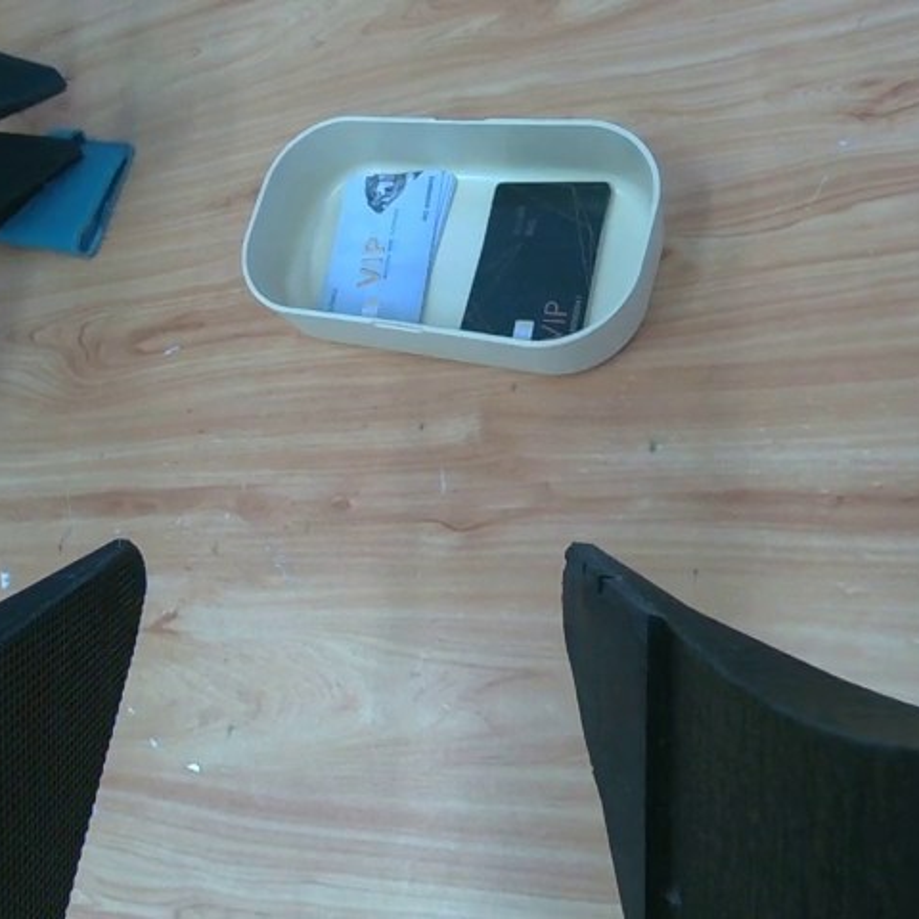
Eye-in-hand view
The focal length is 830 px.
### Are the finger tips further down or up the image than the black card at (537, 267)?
down

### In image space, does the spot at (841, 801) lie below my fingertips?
yes

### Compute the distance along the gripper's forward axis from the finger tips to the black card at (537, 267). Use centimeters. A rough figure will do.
22

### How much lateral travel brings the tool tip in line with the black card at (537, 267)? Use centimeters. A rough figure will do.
right by 7

